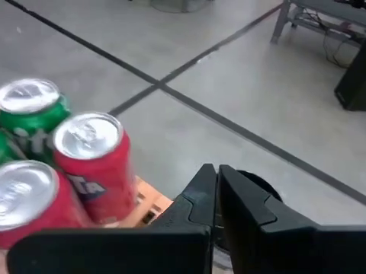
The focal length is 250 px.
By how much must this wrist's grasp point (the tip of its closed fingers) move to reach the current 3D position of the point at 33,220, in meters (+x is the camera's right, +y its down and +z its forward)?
(-0.116, 0.038, 0.061)

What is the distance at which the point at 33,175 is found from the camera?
0.616ft

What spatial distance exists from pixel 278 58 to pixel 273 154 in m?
1.265

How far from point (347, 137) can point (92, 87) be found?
6.608ft

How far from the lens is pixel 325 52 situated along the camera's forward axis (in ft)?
8.274

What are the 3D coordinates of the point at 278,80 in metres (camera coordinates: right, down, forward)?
(0.877, -0.520, 2.206)

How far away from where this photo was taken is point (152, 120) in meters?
1.821

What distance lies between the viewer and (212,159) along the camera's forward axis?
161.8cm

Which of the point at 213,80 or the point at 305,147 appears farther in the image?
the point at 213,80

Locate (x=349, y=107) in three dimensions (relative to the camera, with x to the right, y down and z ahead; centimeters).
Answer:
(135.3, -23.8, 191.6)

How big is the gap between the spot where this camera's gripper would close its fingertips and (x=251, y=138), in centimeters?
170.0

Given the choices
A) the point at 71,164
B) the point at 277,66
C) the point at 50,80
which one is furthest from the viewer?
the point at 277,66

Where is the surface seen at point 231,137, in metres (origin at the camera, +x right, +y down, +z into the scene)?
(0.347, 0.002, 1.748)

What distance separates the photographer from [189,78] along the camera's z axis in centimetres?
216.9

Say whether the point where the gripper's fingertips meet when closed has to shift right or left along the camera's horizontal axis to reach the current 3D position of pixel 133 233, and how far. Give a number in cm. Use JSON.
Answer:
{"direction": "left", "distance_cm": 2.4}

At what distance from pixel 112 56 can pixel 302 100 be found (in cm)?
175.9

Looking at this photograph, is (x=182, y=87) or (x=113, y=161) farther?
(x=182, y=87)

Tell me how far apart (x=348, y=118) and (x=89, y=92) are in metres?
2.078

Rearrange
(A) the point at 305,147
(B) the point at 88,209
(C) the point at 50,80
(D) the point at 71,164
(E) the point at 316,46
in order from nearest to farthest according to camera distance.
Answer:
(D) the point at 71,164 → (B) the point at 88,209 → (A) the point at 305,147 → (C) the point at 50,80 → (E) the point at 316,46

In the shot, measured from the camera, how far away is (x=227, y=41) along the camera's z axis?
8.647ft

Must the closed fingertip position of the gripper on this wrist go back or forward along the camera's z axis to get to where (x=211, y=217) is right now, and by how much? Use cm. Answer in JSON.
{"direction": "back", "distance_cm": 4.6}

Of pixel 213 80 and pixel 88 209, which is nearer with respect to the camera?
pixel 88 209

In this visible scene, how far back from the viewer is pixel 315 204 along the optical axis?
141.3 centimetres

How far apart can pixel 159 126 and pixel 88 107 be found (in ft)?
1.840

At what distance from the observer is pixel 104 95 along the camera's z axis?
6.460 ft

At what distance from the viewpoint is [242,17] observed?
9.999 feet

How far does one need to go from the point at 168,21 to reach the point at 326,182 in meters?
2.399
